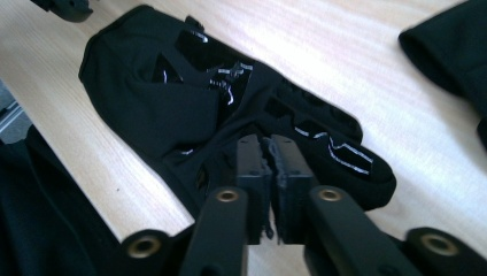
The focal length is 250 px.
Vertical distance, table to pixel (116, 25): 2 cm
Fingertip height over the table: 4 cm
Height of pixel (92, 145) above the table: 0 cm
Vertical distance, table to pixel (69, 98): 0 cm
